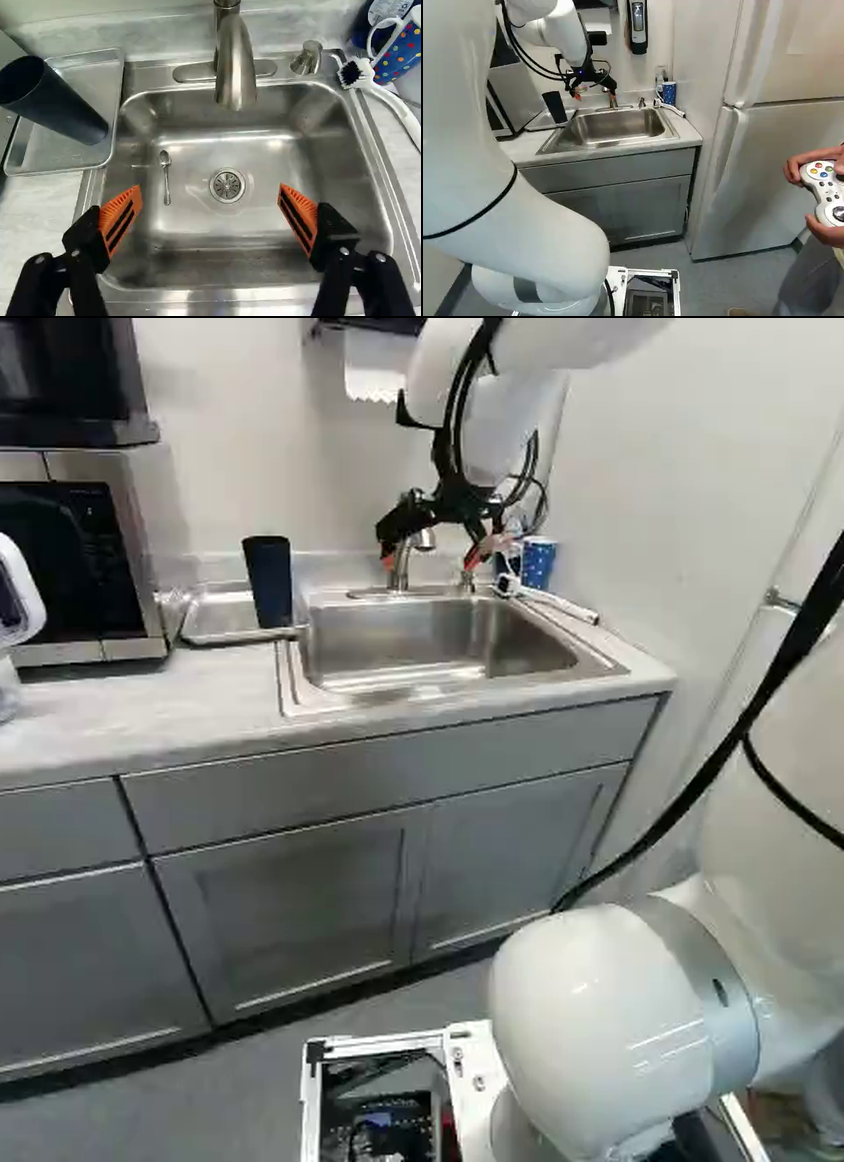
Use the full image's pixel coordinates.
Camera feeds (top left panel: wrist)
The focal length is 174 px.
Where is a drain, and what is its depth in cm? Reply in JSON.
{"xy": [228, 186], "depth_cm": 54.2}
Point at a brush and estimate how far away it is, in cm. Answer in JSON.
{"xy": [400, 112], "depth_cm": 37.6}
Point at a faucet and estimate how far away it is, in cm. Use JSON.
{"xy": [236, 72], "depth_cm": 19.4}
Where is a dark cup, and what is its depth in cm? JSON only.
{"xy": [54, 101], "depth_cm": 25.8}
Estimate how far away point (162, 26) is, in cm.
41.8
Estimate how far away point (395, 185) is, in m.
0.336
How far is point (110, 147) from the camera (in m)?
0.362
